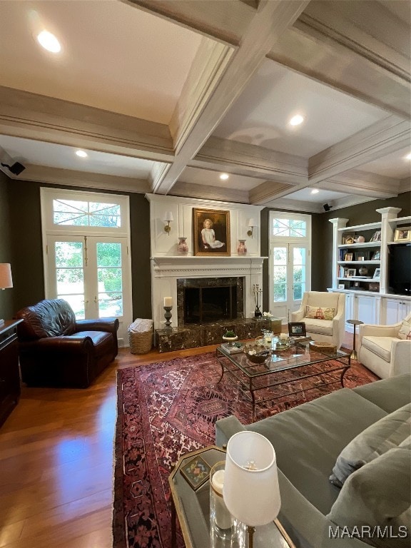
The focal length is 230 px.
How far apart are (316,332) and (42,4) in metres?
4.35

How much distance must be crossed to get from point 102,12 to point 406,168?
4.40 meters

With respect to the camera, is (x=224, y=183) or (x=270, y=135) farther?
(x=224, y=183)

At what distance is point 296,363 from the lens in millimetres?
2336

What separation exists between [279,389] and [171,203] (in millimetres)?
3341

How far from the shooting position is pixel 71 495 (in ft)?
4.65

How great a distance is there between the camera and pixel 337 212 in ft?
17.4

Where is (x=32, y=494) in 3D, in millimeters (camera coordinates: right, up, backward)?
(-1091, -1388, -1424)

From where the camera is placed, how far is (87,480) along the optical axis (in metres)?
1.52

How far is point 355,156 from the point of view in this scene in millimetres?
2623

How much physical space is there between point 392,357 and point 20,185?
5.33 m

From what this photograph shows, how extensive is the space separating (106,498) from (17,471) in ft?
2.40

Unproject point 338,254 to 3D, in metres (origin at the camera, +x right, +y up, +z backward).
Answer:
(2.97, 0.44, -5.04)

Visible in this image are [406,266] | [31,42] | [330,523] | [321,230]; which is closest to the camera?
[330,523]

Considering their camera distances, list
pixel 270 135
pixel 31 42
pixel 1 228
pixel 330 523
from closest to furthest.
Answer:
1. pixel 330 523
2. pixel 31 42
3. pixel 270 135
4. pixel 1 228

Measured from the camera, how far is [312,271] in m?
5.67

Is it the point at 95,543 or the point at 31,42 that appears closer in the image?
the point at 95,543

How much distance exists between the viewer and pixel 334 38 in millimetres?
1279

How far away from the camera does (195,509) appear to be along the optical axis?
2.89ft

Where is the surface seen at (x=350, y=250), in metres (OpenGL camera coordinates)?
(3.24, 0.53, -5.04)

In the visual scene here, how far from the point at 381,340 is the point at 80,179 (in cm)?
482

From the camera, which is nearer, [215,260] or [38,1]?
[38,1]

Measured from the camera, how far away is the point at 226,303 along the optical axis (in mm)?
4633
